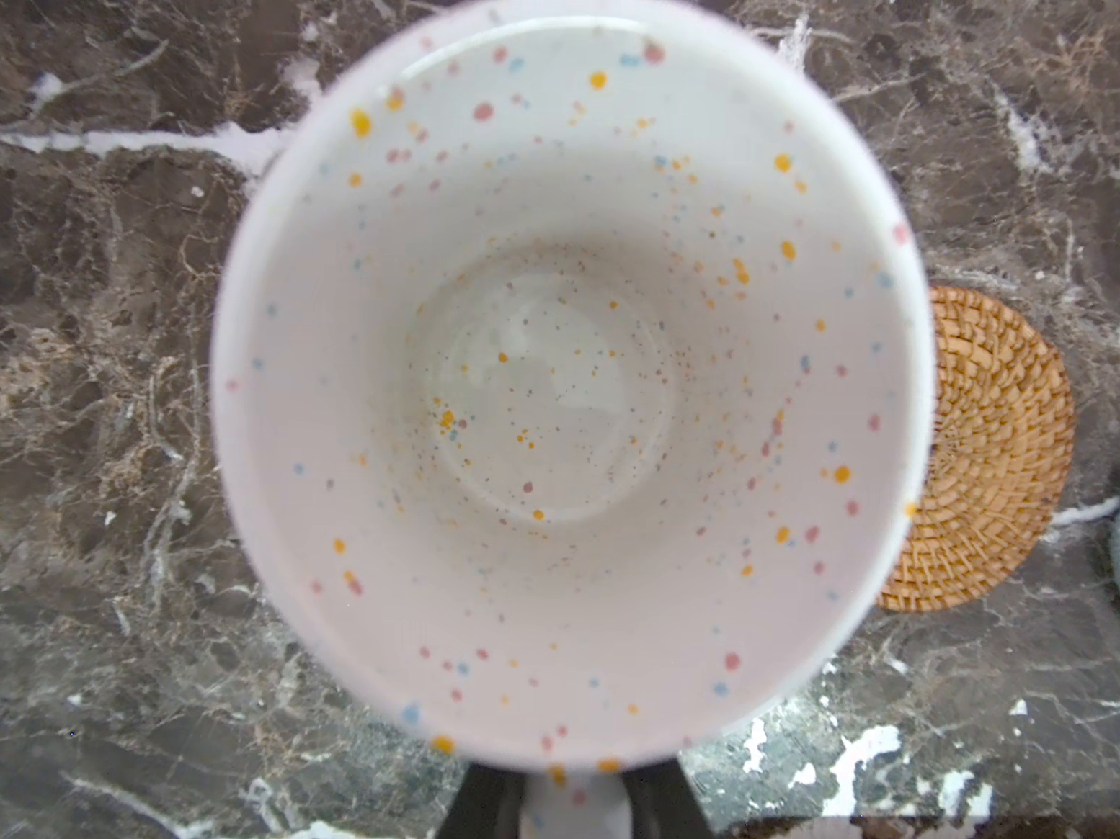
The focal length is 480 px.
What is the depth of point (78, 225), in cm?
14.9
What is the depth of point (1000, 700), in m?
0.187
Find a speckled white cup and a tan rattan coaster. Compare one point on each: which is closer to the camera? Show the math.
Speckled white cup: at (572, 379), depth ≈ 14.6 cm
Tan rattan coaster: at (1005, 412), depth ≈ 16.9 cm
Compare the depths: 14.6 < 16.9
Answer: speckled white cup
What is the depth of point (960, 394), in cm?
16.8
